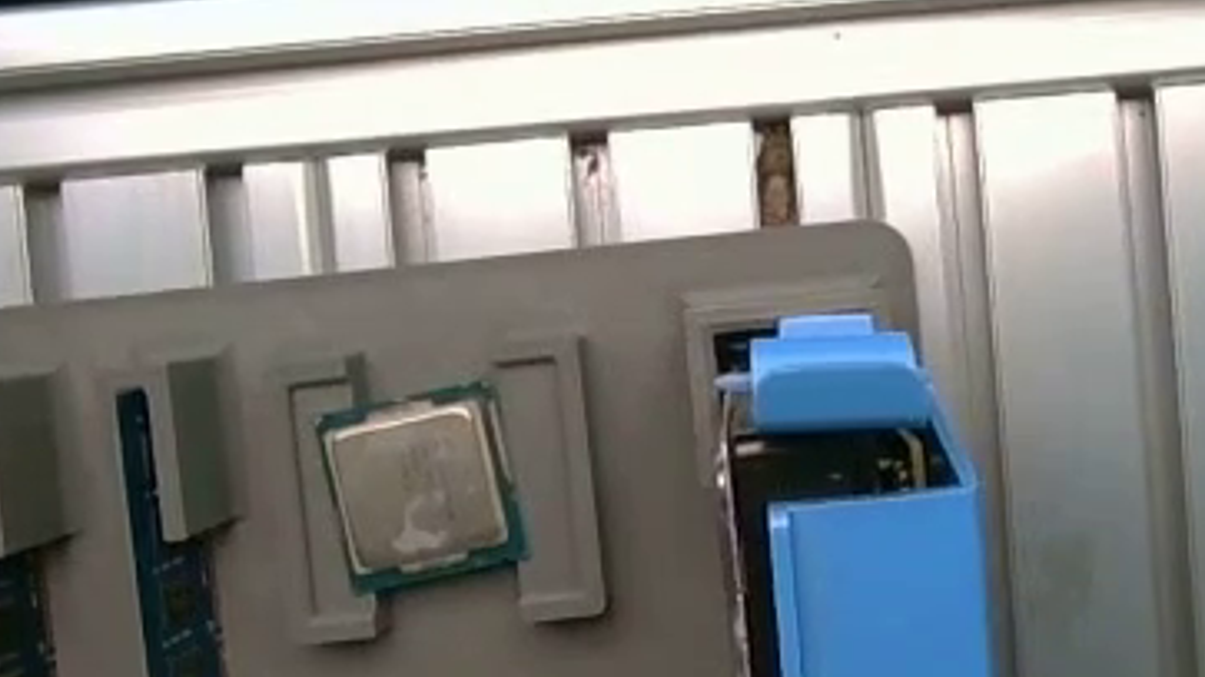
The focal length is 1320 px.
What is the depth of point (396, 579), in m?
0.267
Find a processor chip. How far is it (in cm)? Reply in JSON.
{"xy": [419, 479], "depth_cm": 26.5}
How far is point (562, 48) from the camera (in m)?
0.285
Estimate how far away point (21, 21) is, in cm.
28.2
